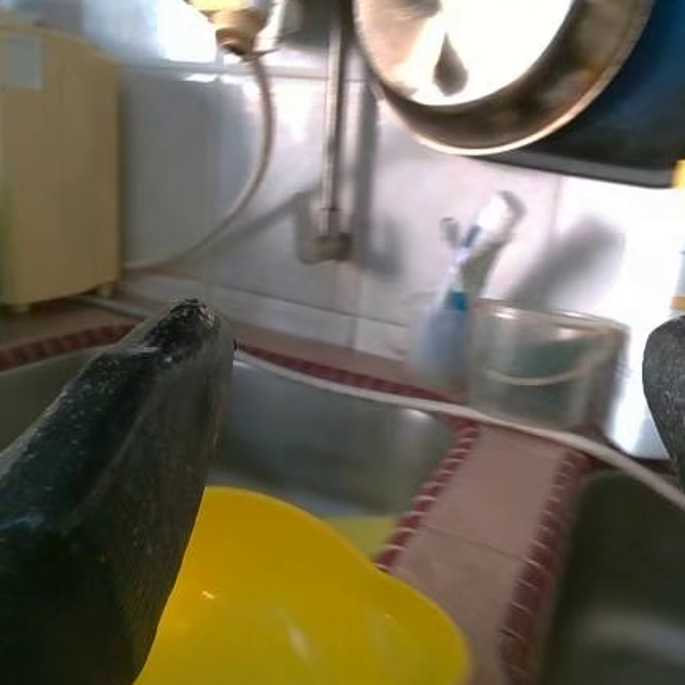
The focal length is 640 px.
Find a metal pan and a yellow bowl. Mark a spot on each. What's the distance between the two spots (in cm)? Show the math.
Metal pan: pixel (492, 30), depth ≈ 48.6 cm
Yellow bowl: pixel (278, 603), depth ≈ 22.2 cm
Difference across the image ≈ 33.1 cm
Depth difference = 48.6 - 22.2 = 26.4 cm
Straight-line distance = sqrt(difference across the image^2 + depth difference^2) = sqrt(33.1^2 + 26.4^2) = 42.3 cm
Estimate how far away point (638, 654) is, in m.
0.489
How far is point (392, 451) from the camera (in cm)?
56.8
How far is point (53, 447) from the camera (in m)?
0.060
